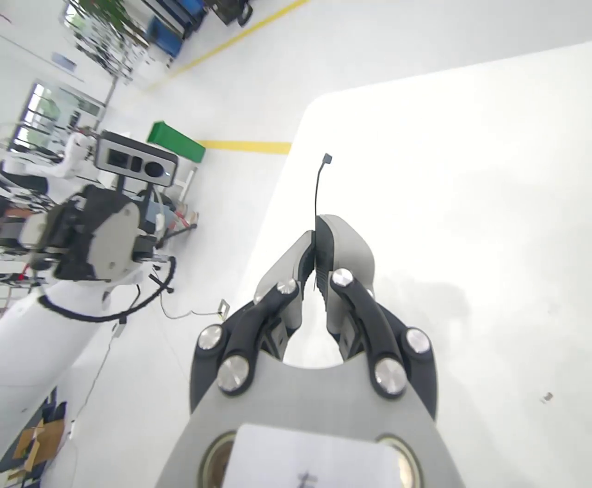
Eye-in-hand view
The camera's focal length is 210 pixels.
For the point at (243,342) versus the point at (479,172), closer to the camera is the point at (243,342).
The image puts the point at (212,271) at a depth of 5.7 ft.
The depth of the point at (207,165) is 7.4 ft.
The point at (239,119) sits 6.9 ft from the camera.
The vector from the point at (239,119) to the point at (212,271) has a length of 5.0 ft.
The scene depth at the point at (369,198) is 1.1 ft.
